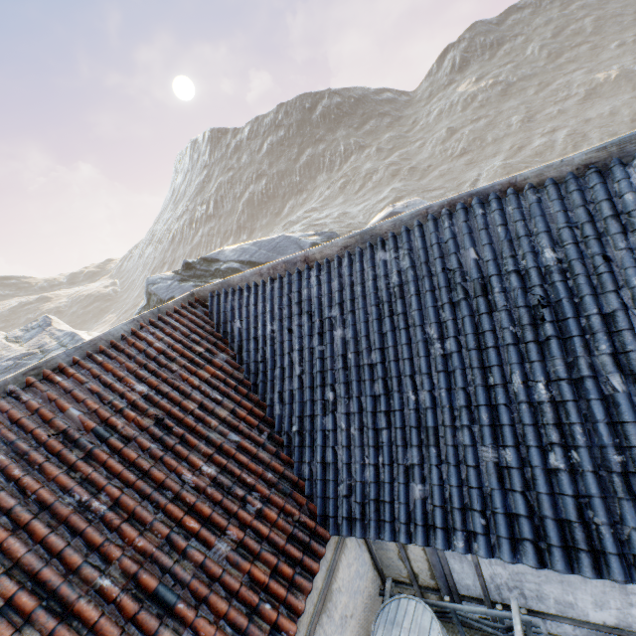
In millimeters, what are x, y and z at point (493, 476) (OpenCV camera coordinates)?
(1743, 1575, 3160)

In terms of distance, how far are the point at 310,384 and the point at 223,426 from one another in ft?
4.45

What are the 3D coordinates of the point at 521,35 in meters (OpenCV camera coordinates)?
(50.69, -70.51, 79.31)

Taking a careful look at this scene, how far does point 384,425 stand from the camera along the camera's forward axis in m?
3.87

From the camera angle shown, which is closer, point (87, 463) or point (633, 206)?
point (633, 206)

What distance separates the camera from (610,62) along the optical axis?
5522 cm

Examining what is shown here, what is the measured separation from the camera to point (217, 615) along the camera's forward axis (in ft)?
9.68

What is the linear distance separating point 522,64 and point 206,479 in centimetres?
9951

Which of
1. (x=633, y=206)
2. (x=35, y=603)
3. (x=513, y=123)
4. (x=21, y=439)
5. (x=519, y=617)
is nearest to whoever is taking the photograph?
(x=35, y=603)

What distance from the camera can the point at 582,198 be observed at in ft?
11.2

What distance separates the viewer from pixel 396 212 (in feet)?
81.4

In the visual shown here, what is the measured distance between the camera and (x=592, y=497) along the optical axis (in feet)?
9.04

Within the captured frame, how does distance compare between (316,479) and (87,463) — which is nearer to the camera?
(87,463)

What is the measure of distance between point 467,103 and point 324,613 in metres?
87.0

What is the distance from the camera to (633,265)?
3031 mm

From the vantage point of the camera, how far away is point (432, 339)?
386 cm

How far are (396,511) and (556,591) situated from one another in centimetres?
254

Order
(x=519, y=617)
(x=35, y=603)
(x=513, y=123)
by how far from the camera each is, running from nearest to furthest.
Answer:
(x=35, y=603)
(x=519, y=617)
(x=513, y=123)

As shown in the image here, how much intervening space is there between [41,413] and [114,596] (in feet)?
7.21

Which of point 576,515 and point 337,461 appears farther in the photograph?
point 337,461

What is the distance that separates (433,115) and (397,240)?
3436 inches

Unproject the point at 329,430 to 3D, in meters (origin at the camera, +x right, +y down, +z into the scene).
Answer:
(0.15, 1.51, 4.25)

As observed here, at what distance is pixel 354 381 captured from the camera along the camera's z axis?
4.24 meters
